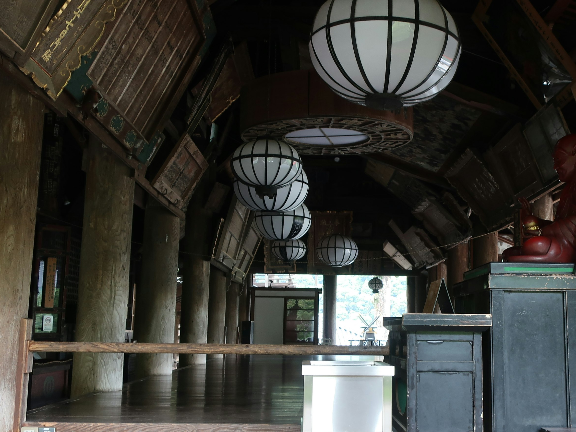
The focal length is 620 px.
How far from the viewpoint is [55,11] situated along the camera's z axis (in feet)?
12.9

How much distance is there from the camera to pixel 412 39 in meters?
3.60

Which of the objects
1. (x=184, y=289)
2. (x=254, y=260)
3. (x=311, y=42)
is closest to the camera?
(x=311, y=42)

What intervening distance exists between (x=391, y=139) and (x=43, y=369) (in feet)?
15.5

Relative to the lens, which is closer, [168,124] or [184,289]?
[168,124]

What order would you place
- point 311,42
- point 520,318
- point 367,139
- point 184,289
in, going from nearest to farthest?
point 520,318 < point 311,42 < point 367,139 < point 184,289

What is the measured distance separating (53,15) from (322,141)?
342 cm

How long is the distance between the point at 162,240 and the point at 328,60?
18.7ft

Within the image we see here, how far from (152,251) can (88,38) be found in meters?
4.90

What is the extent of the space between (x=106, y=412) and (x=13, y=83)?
7.89 feet

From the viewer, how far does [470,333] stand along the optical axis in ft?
9.45

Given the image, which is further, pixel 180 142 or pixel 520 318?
pixel 180 142

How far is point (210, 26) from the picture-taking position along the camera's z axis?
6.29 meters

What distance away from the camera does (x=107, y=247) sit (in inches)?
250

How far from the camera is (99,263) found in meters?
6.31

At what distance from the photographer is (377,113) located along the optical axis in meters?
5.71

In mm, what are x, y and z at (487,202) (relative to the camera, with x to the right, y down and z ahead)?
(2660, -175, 7969)

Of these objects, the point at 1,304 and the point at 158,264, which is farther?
the point at 158,264

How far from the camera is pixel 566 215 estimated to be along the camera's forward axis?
9.98ft

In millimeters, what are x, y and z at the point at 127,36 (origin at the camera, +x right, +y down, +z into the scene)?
(-1243, -1409, 5020)

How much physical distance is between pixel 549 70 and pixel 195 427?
4298mm

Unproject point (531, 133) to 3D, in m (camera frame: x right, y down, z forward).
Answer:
(2.50, -0.85, 6.10)

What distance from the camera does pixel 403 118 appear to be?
5.94 m
